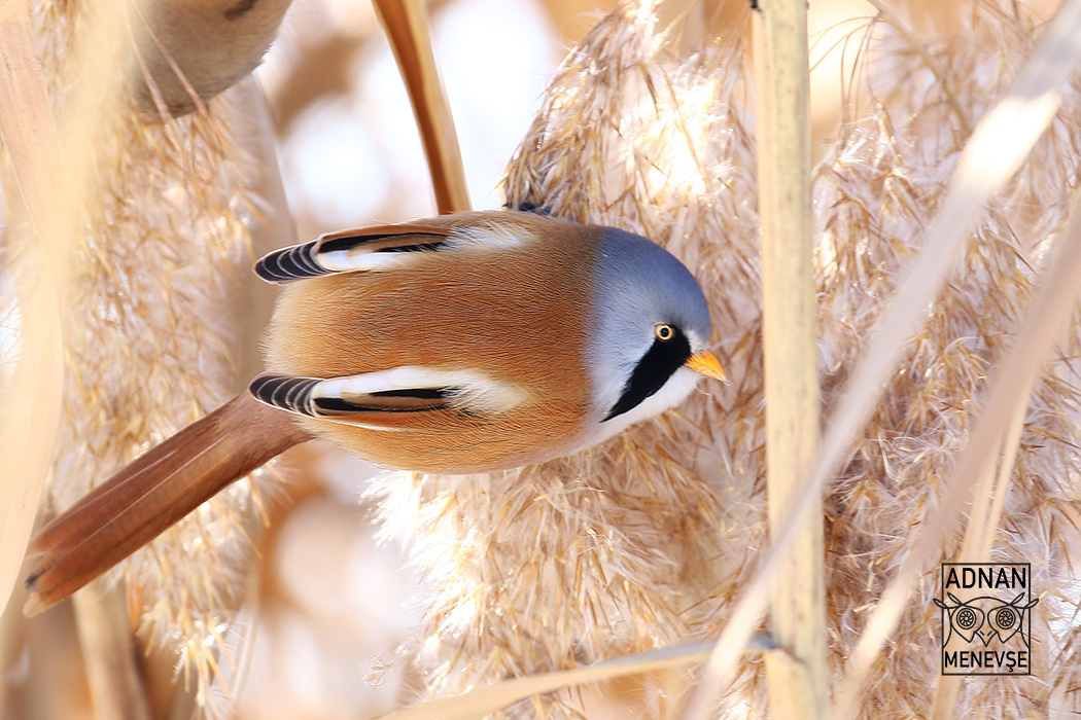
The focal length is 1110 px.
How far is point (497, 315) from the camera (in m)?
0.177
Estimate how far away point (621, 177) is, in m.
0.187
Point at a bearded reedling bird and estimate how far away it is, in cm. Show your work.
Location: (420, 367)
Edges: (31, 545), (686, 270)
Size in pixels = √((686 − 31)² + (545 − 270)²) = 710 px
Actual size ≈ 11.5 cm
Depth = focal length × actual size / size in pixels = 1110 × 11.5 / 710 = 18.0 cm
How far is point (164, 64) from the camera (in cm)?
18.4
